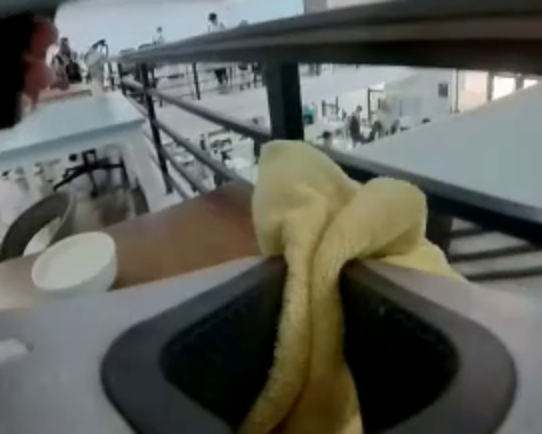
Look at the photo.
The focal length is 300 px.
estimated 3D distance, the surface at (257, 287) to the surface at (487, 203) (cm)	32.2
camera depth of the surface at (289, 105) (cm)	52.6
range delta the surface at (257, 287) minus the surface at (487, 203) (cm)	-20.5
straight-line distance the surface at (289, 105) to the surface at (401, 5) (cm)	30.9
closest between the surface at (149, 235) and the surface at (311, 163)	surface at (311, 163)
